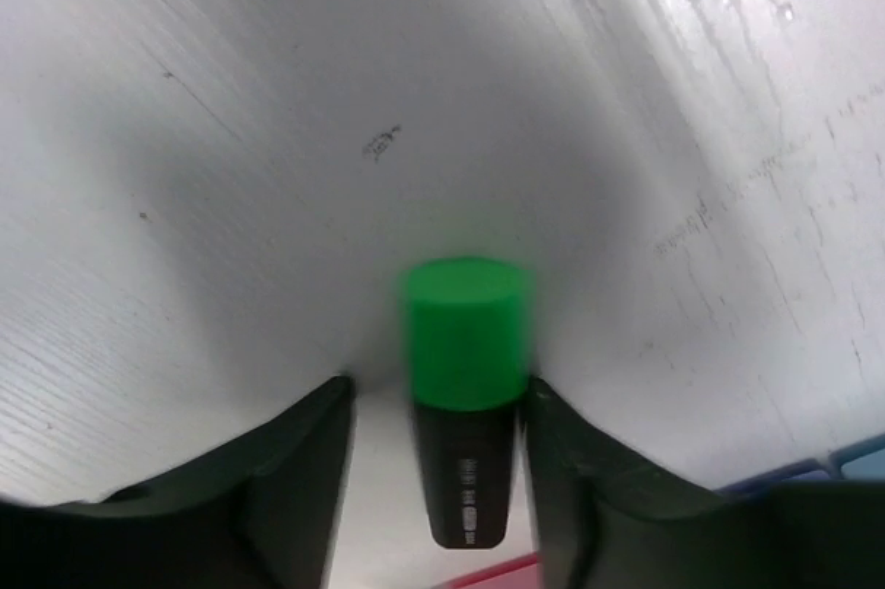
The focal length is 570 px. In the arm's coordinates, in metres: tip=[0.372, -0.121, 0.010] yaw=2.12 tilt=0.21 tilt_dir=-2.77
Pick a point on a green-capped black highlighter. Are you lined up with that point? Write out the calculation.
Green-capped black highlighter: pixel (468, 305)
Going straight down, the gripper lands at: (434, 386)
Offset right in the picture ≈ 0.008 m
Offset up in the picture ≈ 0.037 m
Picture right, in the arm's axes = (cos(yaw), sin(yaw)) = (cos(2.12), sin(2.12)) = (-0.522, 0.853)
Picture up, in the arm's axes = (-sin(yaw), cos(yaw)) = (-0.853, -0.522)
Move = offset right × picture right + offset up × picture up = 0.008 × (-0.522, 0.853) + 0.037 × (-0.853, -0.522) = (-0.036, -0.012) m
New position = tip + move = (0.372, -0.121) + (-0.036, -0.012) = (0.336, -0.133) m
Distance to move = √((-0.036)² + (-0.012)²) = 0.038 m
Lined up (within 0.02 m)? 0.038 ≥ 0.02, so no
